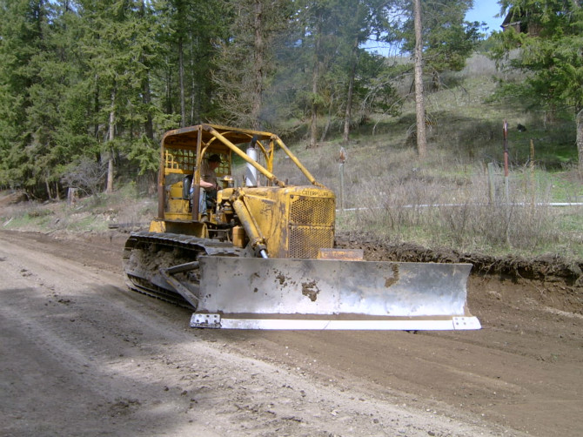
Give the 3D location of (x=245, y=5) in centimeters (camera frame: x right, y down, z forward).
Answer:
(-165, -768, 1719)

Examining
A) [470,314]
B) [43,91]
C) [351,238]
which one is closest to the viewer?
[470,314]

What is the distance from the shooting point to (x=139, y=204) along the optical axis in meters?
21.0

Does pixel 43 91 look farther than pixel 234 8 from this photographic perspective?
Yes

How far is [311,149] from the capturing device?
28.2 metres

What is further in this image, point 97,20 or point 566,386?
point 97,20

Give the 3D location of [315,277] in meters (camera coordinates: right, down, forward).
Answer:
(0.27, 0.66, 5.37)

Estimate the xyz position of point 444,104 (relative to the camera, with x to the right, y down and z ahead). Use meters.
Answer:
(9.34, -6.95, 29.12)

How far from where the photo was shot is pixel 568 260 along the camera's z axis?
6.60 metres

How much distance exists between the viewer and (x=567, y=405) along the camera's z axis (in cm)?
361

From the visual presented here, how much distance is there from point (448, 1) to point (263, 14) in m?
7.86

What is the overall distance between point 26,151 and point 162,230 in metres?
24.2

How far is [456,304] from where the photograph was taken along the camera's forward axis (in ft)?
18.6

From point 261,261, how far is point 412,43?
1878 cm

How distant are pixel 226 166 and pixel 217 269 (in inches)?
112

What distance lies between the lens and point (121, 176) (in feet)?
98.9

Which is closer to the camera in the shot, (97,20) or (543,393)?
(543,393)

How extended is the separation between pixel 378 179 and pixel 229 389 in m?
9.34

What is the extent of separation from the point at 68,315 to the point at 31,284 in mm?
2636

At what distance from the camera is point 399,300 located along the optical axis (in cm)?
552

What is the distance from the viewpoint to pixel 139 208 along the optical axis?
19.7m

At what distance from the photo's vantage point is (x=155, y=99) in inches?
1420

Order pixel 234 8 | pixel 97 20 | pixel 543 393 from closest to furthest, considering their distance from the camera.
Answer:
1. pixel 543 393
2. pixel 234 8
3. pixel 97 20
